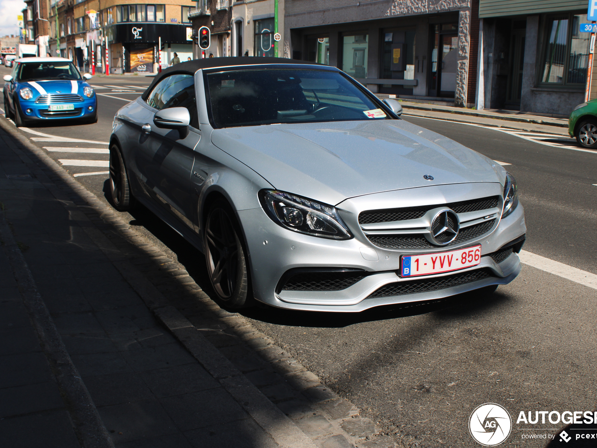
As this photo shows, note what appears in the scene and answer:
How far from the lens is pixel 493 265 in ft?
12.3

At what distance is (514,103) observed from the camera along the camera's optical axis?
22.7 m

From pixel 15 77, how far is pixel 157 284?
1278 cm

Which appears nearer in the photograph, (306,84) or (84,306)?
(84,306)

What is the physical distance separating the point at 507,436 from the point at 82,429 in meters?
1.79

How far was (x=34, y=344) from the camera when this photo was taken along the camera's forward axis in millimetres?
3282

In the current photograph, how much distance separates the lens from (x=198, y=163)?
422 cm

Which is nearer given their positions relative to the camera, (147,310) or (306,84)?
(147,310)

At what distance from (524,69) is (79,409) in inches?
844

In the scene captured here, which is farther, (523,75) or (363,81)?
(363,81)

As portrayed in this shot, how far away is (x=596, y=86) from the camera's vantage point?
1897cm

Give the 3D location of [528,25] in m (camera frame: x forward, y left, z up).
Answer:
(20.96, -7.66, 6.63)

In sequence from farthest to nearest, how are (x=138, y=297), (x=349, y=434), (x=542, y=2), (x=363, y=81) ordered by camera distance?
1. (x=363, y=81)
2. (x=542, y=2)
3. (x=138, y=297)
4. (x=349, y=434)

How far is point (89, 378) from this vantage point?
3.08m

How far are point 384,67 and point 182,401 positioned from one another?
91.8ft

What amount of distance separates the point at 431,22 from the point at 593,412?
25088 mm

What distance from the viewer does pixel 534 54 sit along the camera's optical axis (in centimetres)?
2095

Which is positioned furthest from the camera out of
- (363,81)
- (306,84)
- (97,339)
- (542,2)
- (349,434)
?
(363,81)

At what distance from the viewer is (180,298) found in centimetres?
430

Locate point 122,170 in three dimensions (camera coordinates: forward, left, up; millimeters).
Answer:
(6305, 1775, 543)

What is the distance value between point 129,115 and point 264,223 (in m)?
3.18

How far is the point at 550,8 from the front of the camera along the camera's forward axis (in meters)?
19.8

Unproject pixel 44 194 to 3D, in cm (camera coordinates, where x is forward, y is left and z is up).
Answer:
(725, 295, 34)
